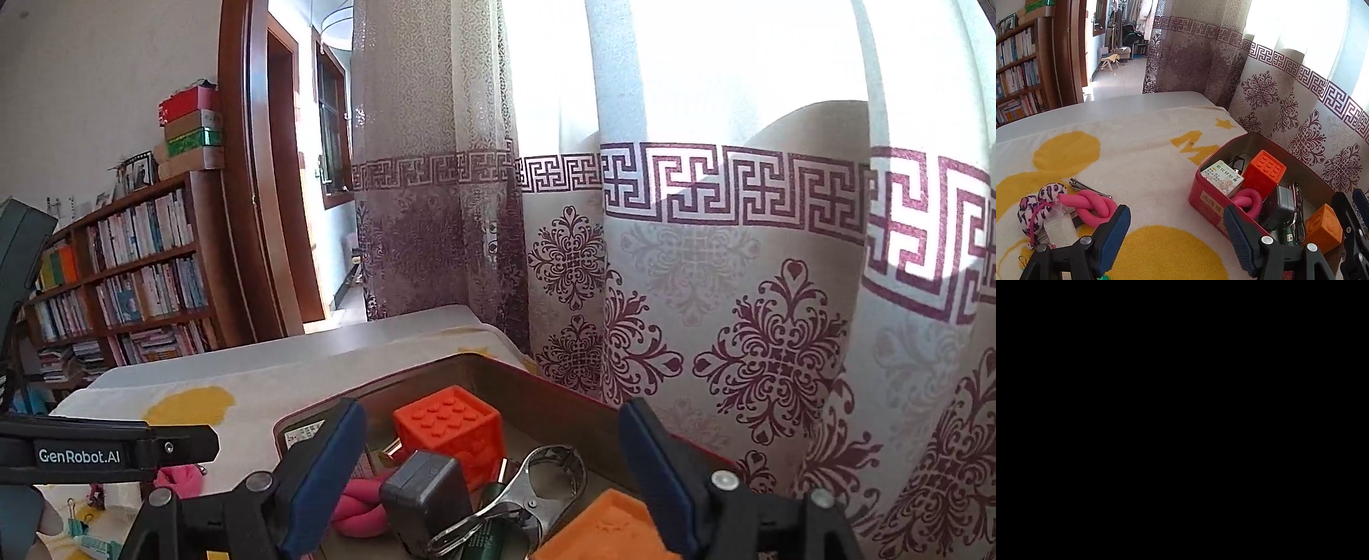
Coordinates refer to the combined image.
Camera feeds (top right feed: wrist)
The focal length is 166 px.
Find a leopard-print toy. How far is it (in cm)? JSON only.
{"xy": [1040, 205], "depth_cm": 15.2}
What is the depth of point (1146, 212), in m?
0.211
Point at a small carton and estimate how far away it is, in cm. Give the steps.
Location: (1224, 177)
Opposite edges: (1210, 166), (1237, 189)
Span in pixels = sqrt((1237 - 1210)**2 + (189 - 166)**2) = 35 px
Physical span ~ 4.7 cm
Distance from the camera = focal length * physical span / span in pixels = 166 * 4.7 / 35 = 22.3 cm
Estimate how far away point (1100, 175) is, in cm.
24.4
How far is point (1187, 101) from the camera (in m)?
0.478
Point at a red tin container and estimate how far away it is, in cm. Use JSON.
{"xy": [1208, 203], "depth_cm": 19.6}
